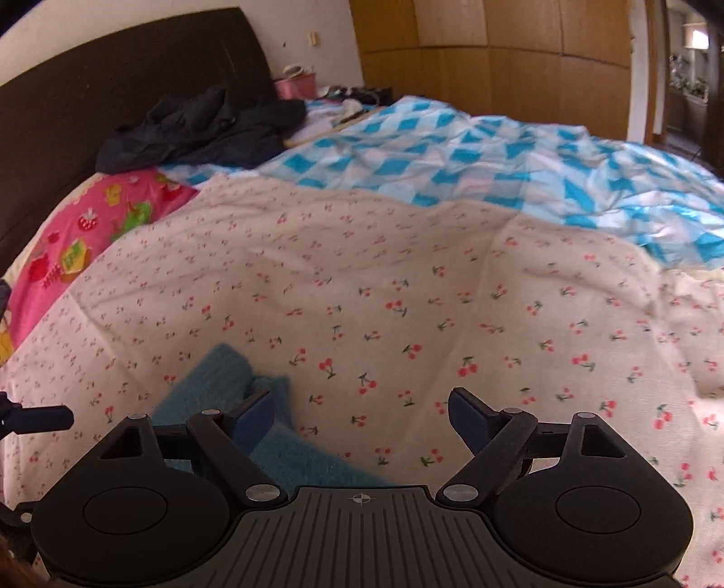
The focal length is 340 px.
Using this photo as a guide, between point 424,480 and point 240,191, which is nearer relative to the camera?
point 424,480

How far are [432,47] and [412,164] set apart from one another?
163.5 centimetres

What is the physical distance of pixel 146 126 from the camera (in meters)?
0.547

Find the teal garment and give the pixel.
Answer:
(226,385)

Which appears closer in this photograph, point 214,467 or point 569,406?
point 214,467

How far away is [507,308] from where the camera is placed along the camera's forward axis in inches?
10.08

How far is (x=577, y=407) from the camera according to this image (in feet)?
0.627

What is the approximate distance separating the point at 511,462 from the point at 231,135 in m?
0.800

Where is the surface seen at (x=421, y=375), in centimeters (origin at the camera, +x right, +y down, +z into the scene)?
(4.2, 4.5, 23.7)

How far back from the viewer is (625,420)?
16.9 centimetres

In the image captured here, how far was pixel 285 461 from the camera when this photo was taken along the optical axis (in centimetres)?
16.6

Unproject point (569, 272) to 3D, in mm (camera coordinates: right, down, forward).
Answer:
(192, -37, 271)

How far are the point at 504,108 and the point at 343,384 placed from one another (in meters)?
1.981

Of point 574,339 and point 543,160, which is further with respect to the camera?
point 543,160

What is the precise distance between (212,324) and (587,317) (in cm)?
33.9

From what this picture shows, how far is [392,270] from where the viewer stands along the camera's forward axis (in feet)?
0.988

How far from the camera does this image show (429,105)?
80.2 centimetres

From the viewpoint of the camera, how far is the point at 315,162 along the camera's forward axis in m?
0.612
